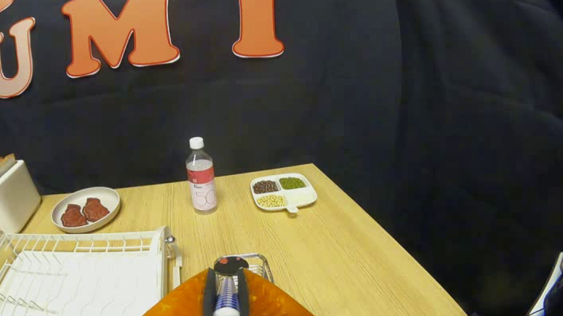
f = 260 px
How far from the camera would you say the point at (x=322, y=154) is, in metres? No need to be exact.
0.88

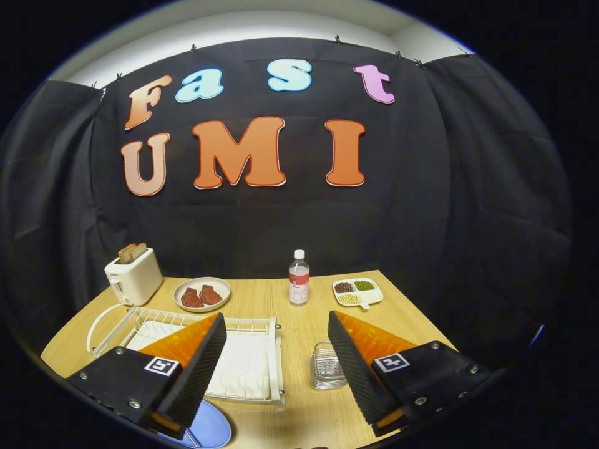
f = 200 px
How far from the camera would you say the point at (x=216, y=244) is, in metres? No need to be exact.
0.75

